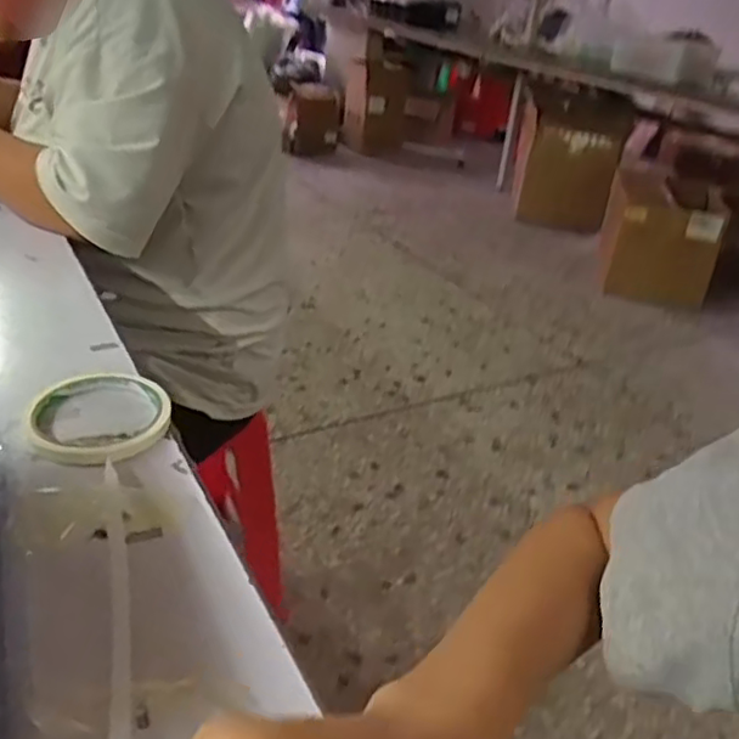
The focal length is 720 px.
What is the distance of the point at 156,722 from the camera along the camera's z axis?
300mm

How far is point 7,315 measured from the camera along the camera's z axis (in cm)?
58.1

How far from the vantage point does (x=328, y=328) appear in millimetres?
2133

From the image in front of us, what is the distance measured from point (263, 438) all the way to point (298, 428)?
0.615 metres

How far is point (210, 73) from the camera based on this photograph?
30.25 inches

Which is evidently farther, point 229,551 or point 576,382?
point 576,382

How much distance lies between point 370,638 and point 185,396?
1.967 ft

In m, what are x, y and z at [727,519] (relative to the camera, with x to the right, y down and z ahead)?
(0.142, 0.059, 0.286)

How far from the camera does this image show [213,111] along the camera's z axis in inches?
30.68

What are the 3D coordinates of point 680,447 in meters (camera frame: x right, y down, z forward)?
(0.746, 0.188, 1.734)

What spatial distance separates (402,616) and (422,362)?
2.813 feet

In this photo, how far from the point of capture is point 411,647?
1.237 m

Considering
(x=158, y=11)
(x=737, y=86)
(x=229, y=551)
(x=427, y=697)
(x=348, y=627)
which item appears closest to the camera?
(x=427, y=697)

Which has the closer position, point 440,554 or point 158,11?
point 158,11

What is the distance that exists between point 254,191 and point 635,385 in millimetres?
1475

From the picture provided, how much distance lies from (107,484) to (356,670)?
89.5 centimetres

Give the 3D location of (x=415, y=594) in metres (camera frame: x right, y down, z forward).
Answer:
(0.084, 0.414, 1.326)

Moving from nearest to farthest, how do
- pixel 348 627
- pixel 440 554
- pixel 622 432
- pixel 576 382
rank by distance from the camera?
1. pixel 348 627
2. pixel 440 554
3. pixel 622 432
4. pixel 576 382

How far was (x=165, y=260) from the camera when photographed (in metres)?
0.820

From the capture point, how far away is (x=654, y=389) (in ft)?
6.533

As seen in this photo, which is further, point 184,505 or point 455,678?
point 184,505

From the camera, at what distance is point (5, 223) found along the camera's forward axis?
0.736 m

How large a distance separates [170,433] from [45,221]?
1.282 feet
